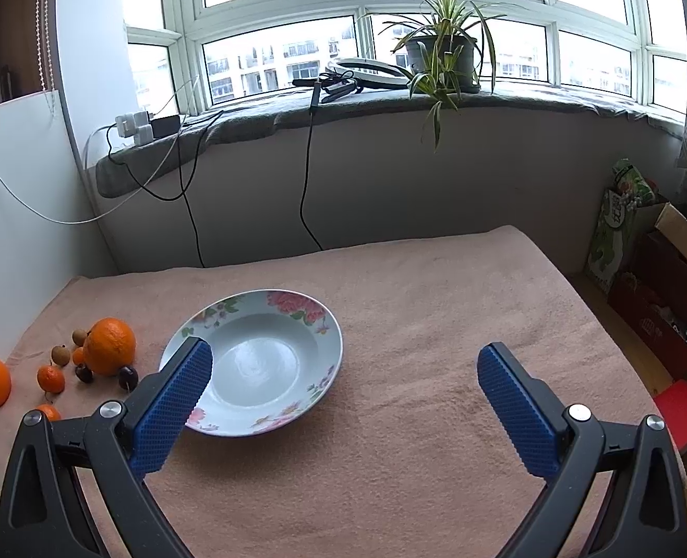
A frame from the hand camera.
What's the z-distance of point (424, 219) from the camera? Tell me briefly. That's 22.9 in.
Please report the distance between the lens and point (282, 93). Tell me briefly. About 43.0 in from the camera.
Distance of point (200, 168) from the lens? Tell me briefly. Approximately 20.0 in.
